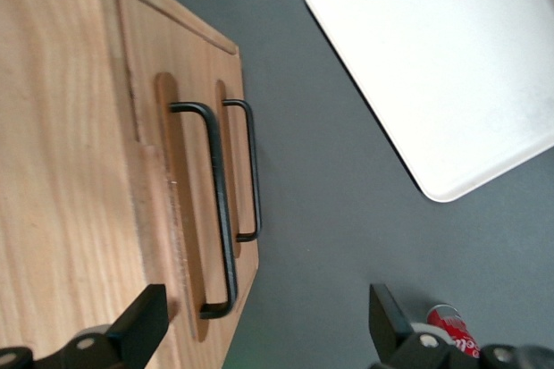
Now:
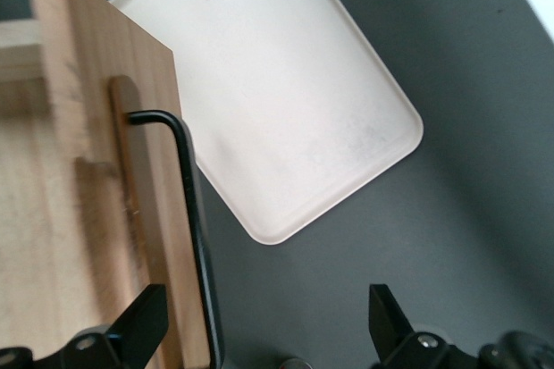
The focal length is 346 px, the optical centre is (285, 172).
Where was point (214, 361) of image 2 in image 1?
moved
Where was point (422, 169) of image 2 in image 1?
out of view
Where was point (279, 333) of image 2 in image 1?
[433, 281]
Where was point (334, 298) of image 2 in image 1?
[490, 254]
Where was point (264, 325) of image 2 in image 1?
[421, 274]
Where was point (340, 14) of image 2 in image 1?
out of view
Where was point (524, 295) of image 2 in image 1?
out of view
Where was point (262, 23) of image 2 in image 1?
out of view
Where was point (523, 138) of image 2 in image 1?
out of view
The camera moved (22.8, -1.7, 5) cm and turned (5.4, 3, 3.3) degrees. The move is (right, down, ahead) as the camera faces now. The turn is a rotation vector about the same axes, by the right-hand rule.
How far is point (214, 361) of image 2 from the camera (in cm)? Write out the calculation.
Match in image 1: it moved, so can't triangulate
Estimated depth: about 20.4 cm
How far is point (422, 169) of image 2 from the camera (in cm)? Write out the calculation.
Match in image 1: out of view, so can't triangulate
Estimated depth: about 45.2 cm
